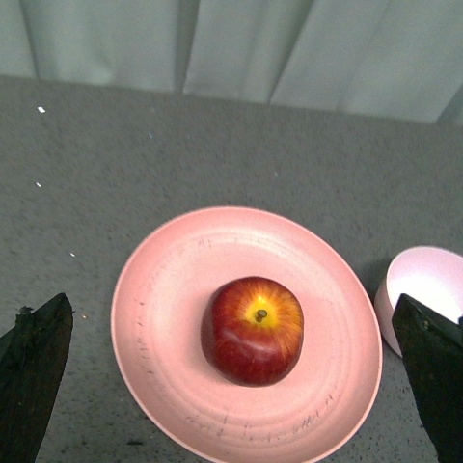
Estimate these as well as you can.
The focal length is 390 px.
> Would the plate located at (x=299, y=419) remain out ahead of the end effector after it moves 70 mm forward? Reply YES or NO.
YES
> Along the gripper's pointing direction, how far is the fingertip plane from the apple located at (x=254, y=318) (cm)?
12.6 cm in the pointing direction.
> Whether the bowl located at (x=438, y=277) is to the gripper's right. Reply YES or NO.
YES
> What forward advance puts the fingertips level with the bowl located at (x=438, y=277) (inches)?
9.3 in in the pointing direction.
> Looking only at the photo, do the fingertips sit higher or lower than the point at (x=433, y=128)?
The fingertips are lower in the photo.
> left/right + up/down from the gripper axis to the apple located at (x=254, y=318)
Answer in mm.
It's 33 mm to the right and 118 mm down in the gripper's frame.
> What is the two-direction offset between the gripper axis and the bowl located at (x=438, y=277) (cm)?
The alignment correction needed for the bowl located at (x=438, y=277) in the gripper frame is 24.0 cm to the right and 16.2 cm down.
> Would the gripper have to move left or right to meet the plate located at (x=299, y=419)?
Right, that's it.
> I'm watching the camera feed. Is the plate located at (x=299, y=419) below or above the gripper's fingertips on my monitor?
The plate located at (x=299, y=419) appears below the gripper's fingertips in the camera image.
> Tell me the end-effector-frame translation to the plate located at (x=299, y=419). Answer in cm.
The fingertips will meet the plate located at (x=299, y=419) after a gripper-frame move of 7.4 cm to the right, 20.7 cm down and 10.9 cm forward.
